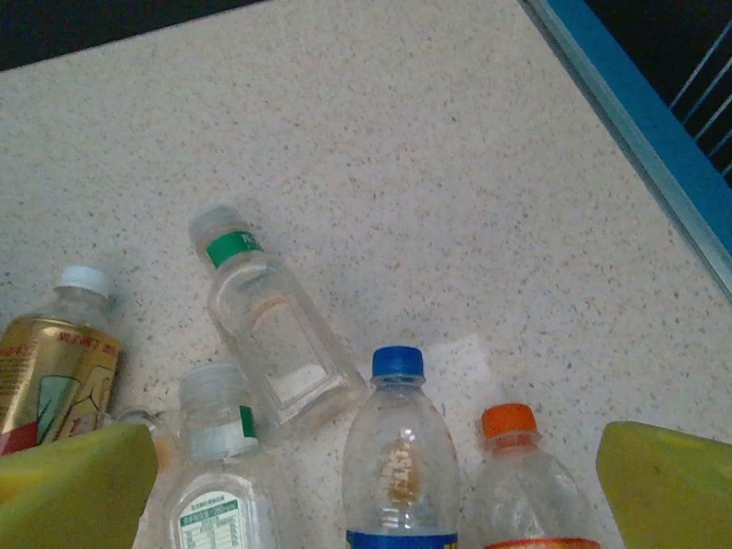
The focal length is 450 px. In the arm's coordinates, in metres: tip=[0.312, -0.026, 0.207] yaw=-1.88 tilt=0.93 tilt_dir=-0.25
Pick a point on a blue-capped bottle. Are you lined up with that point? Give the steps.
Blue-capped bottle: pixel (400, 452)
Where the gripper would land if it went straight down: (397, 478)
Error right in the image ≈ 0.002 m
Error up in the image ≈ 0.012 m
Image right, in the arm's axes = (cos(yaw), sin(yaw)) = (cos(-1.88), sin(-1.88)) = (-0.304, -0.953)
Image up, in the arm's axes = (-sin(yaw), cos(yaw)) = (0.953, -0.304)
Move = error right * image right + error up * image up = 0.002 * (-0.304, -0.953) + 0.012 * (0.953, -0.304) = (0.011, -0.006) m
Goal = tip + move = (0.312, -0.026) + (0.011, -0.006) = (0.323, -0.032) m
Distance to move = sqrt(0.011^2 + (-0.006)^2) = 0.013 m
Lined up (within 0.02 m)? 0.013 < 0.02, so yes
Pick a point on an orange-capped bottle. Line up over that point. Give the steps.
Orange-capped bottle: pixel (511, 458)
Where the gripper would land if it went straight down: (397, 478)
Error right in the image ≈ 0.061 m
Error up in the image ≈ 0.011 m
Image right, in the arm's axes = (cos(yaw), sin(yaw)) = (cos(-1.88), sin(-1.88)) = (-0.304, -0.953)
Image up, in the arm's axes = (-sin(yaw), cos(yaw)) = (0.953, -0.304)
Move = error right * image right + error up * image up = 0.061 * (-0.304, -0.953) + 0.011 * (0.953, -0.304) = (-0.008, -0.061) m
Goal = tip + move = (0.312, -0.026) + (-0.008, -0.061) = (0.304, -0.087) m
Distance to move = sqrt((-0.008)^2 + (-0.061)^2) = 0.062 m
Lined up before moving (within 0.02 m)? 0.062 >= 0.02, so no
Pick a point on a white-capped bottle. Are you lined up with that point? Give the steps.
White-capped bottle: pixel (217, 486)
Where the gripper would land if it went straight down: (397, 478)
Error right in the image ≈ -0.090 m
Error up in the image ≈ -0.004 m
Image right, in the arm's axes = (cos(yaw), sin(yaw)) = (cos(-1.88), sin(-1.88)) = (-0.304, -0.953)
Image up, in the arm's axes = (-sin(yaw), cos(yaw)) = (0.953, -0.304)
Move = error right * image right + error up * image up = -0.090 * (-0.304, -0.953) + (-0.004) * (0.953, -0.304) = (0.024, 0.087) m
Goal = tip + move = (0.312, -0.026) + (0.024, 0.087) = (0.336, 0.061) m
Distance to move = sqrt(0.024^2 + 0.087^2) = 0.090 m
Lined up (within 0.02 m)? 0.090 >= 0.02, so no
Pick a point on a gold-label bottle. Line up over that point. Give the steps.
Gold-label bottle: pixel (52, 366)
Where the gripper would land if it went straight down: (397, 478)
Error right in the image ≈ -0.195 m
Error up in the image ≈ 0.059 m
Image right, in the arm's axes = (cos(yaw), sin(yaw)) = (cos(-1.88), sin(-1.88)) = (-0.304, -0.953)
Image up, in the arm's axes = (-sin(yaw), cos(yaw)) = (0.953, -0.304)
Move = error right * image right + error up * image up = -0.195 * (-0.304, -0.953) + 0.059 * (0.953, -0.304) = (0.116, 0.168) m
Goal = tip + move = (0.312, -0.026) + (0.116, 0.168) = (0.428, 0.142) m
Distance to move = sqrt(0.116^2 + 0.168^2) = 0.204 m
Lined up before moving (within 0.02 m)? 0.204 >= 0.02, so no
